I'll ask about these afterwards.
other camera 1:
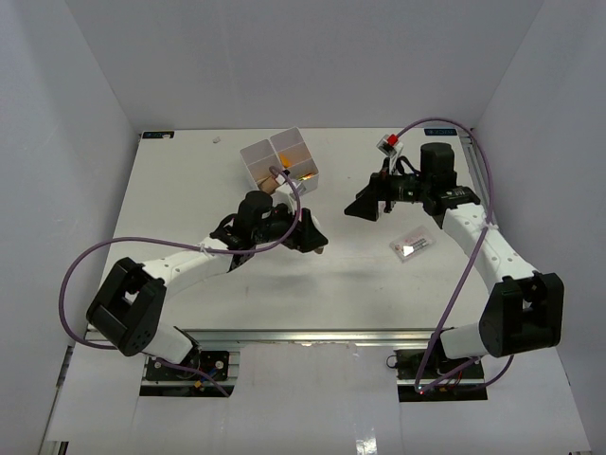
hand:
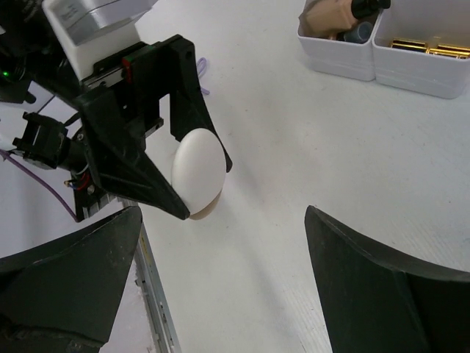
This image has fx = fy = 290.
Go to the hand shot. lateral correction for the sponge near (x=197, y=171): left
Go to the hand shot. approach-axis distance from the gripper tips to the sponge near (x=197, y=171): 7.1 centimeters
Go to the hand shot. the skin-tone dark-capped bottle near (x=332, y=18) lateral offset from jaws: right: 11.2 centimeters
